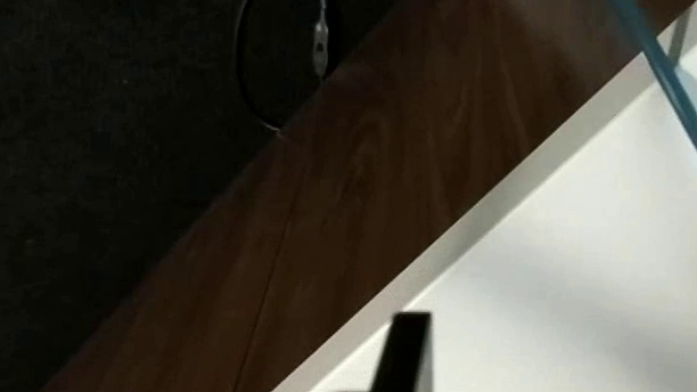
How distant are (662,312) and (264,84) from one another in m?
0.962

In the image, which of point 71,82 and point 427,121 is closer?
point 427,121

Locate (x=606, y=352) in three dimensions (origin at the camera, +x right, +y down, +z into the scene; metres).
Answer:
(0.138, 0.084, 0.430)

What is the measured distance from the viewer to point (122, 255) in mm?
1498

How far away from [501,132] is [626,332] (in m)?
0.144

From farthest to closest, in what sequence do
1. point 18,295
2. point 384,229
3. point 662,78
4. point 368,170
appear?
point 18,295 → point 368,170 → point 384,229 → point 662,78

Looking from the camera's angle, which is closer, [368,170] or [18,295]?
[368,170]

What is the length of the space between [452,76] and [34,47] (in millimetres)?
842

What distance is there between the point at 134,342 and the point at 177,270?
0.455 ft

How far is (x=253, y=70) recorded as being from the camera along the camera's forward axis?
1.294m

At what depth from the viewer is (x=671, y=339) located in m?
0.420

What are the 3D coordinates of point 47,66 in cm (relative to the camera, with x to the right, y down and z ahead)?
(-42.8, -18.5, 133.5)

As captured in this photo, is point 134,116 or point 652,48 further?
point 134,116

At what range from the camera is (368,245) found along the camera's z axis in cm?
56.6

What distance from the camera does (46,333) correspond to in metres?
1.606

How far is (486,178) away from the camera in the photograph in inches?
18.51

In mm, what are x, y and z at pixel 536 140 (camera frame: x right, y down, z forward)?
(102, -30, 444)

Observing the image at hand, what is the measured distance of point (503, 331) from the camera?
0.429 meters

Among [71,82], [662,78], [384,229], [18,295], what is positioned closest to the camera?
[662,78]

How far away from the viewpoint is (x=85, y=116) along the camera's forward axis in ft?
4.493

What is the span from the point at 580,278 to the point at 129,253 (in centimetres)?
118.8

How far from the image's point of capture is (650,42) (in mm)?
349

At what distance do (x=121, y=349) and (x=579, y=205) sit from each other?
0.899m
